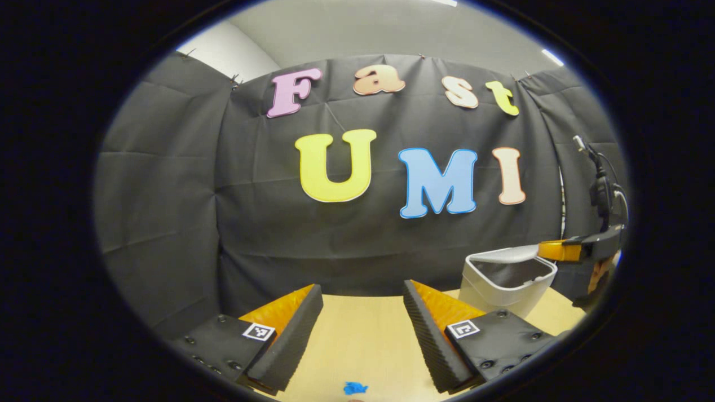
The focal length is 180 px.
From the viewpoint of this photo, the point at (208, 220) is 75.5 cm away.
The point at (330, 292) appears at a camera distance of 76.9 cm.
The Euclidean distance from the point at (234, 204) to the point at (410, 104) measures 108.3 cm.
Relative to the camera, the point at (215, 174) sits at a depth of 82.3 cm.
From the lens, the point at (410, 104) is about 75.4 cm away.
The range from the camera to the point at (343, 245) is 76.6 cm.
